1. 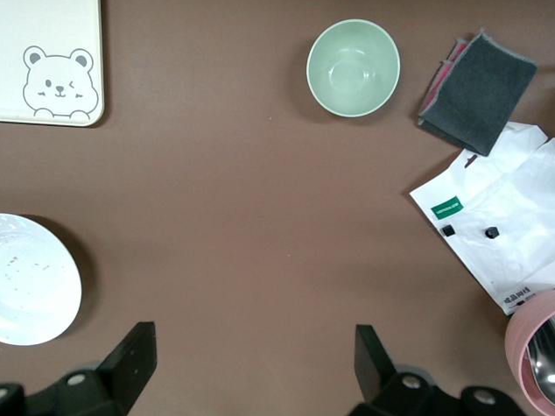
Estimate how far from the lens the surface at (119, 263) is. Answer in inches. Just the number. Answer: 22.3
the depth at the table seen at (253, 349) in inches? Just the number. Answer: 23.0
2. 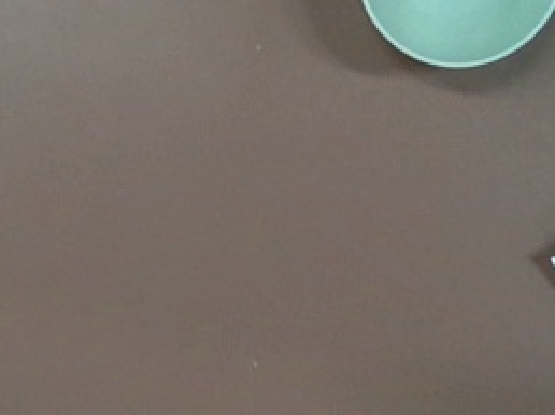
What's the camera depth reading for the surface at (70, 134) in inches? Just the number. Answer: 22.3
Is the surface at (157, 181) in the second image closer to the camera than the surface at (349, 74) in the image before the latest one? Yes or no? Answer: no
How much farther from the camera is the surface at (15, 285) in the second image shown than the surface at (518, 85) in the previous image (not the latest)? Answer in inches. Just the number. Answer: 4.1
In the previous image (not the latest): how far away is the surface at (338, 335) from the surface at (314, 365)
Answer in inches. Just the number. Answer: 2.8
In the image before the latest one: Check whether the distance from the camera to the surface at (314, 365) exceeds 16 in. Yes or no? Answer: yes
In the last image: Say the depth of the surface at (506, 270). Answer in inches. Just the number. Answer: 22.7
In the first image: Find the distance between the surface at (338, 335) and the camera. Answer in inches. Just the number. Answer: 22.5
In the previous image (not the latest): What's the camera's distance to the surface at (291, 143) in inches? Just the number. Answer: 20.3
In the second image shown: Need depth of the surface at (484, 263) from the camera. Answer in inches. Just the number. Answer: 22.7
